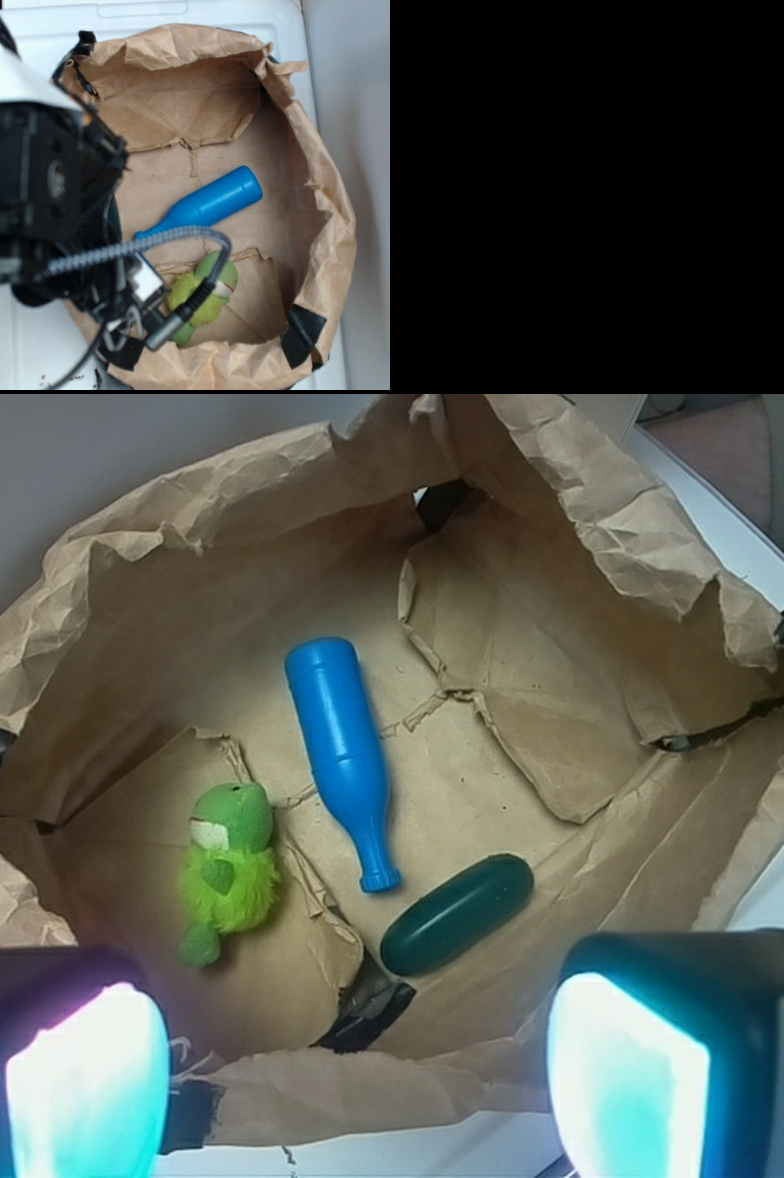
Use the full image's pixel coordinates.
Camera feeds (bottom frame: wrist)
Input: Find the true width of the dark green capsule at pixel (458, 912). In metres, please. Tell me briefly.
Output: Maybe 0.029 m.
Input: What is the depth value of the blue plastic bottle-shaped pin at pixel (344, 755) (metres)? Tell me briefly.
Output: Maybe 0.226 m.
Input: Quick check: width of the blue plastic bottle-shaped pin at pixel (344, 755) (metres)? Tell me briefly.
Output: I'd estimate 0.031 m.
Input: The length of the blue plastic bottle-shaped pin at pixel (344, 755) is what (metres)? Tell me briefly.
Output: About 0.112 m.
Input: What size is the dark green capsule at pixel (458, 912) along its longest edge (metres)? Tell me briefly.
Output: Roughly 0.074 m at its longest.
